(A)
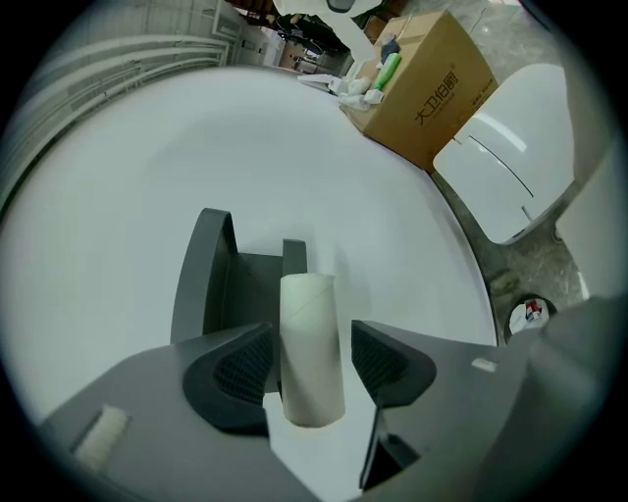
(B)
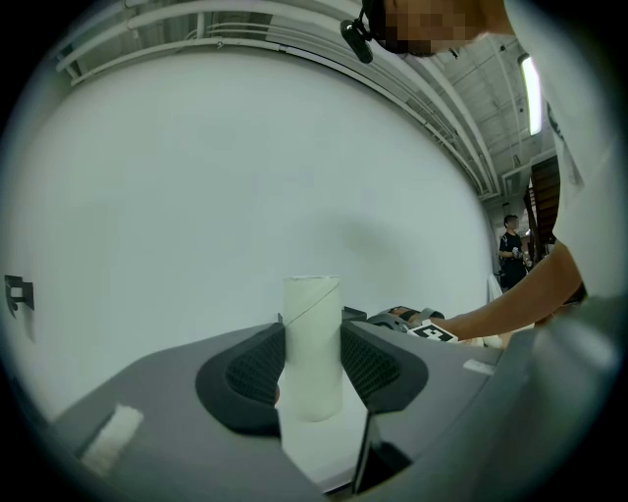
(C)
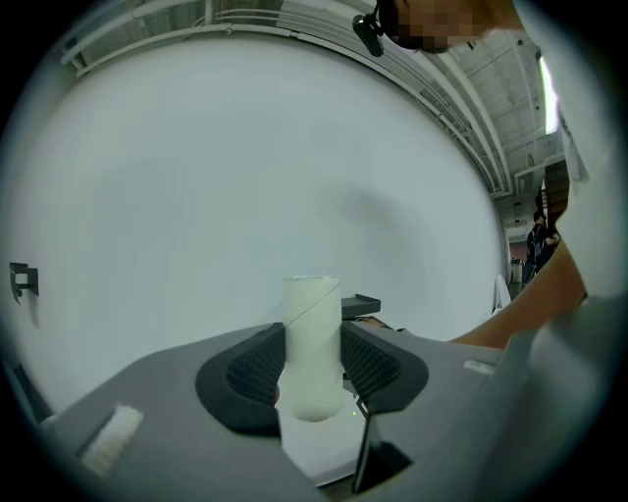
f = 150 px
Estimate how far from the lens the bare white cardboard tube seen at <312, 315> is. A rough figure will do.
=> about 10 cm
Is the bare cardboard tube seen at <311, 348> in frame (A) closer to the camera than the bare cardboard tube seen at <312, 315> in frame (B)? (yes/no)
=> yes
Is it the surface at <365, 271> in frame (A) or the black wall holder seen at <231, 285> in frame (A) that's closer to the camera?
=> the black wall holder seen at <231, 285> in frame (A)
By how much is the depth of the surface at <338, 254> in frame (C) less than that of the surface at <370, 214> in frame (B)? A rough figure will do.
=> 11 cm
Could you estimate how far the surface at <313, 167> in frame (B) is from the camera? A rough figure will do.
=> about 40 cm
